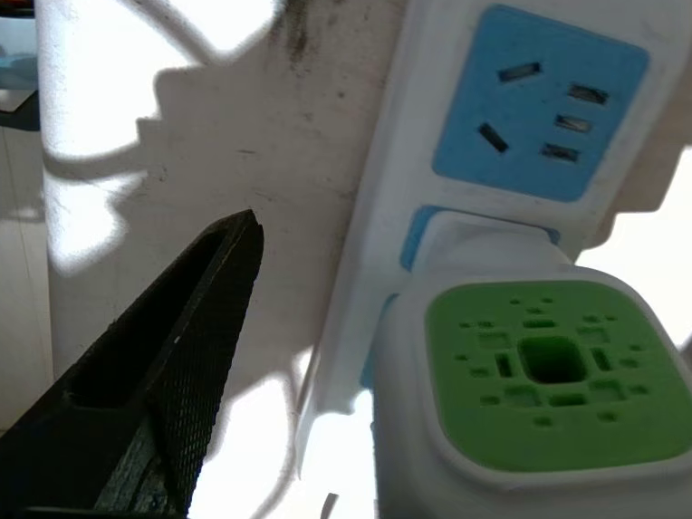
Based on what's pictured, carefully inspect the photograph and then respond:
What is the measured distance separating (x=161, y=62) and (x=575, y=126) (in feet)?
0.30

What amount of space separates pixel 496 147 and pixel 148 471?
0.09m

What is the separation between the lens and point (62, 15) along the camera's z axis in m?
0.14

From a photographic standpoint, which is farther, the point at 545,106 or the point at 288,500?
the point at 288,500

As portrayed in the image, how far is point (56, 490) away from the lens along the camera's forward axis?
0.07 meters

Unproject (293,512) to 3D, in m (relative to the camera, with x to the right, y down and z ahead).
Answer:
(-0.020, 0.100, 0.235)

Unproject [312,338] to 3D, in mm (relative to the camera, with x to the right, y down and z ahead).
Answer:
(-10, 24, 184)

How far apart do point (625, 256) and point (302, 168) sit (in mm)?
99

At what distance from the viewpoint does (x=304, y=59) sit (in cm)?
13.5

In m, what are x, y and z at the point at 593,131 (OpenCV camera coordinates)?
(0.054, -0.028, 0.120)

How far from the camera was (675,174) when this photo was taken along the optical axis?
15.1 cm

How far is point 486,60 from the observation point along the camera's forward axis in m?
0.11

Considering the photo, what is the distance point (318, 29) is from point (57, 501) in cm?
10.3

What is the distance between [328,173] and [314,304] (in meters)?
0.04

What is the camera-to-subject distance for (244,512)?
0.771 feet

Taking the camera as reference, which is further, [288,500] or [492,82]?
[288,500]

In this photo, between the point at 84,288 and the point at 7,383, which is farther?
the point at 7,383

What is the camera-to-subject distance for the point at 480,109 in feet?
0.39

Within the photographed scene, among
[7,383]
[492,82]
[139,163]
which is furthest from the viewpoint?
[7,383]

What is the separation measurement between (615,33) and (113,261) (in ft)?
0.46

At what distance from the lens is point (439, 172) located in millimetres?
128

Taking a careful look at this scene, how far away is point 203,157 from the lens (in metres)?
0.15

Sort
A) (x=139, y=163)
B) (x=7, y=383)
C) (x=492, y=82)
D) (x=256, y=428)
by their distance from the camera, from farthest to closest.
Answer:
(x=7, y=383) > (x=256, y=428) > (x=139, y=163) > (x=492, y=82)
